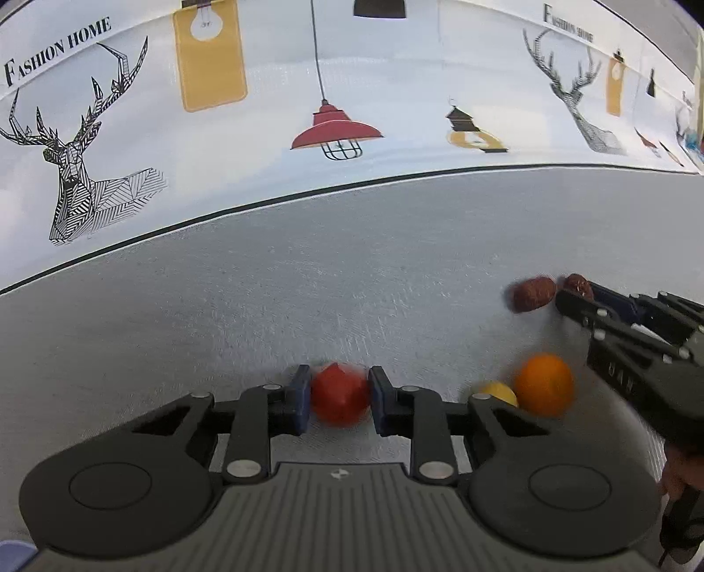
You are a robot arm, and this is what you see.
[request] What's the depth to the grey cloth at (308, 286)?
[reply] about 0.196 meters
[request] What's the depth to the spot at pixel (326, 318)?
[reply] about 0.186 meters
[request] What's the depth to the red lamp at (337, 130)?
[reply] about 0.263 meters
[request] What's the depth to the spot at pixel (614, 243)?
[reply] about 0.233 meters
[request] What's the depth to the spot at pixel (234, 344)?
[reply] about 0.176 meters
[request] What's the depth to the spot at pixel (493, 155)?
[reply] about 0.269 meters
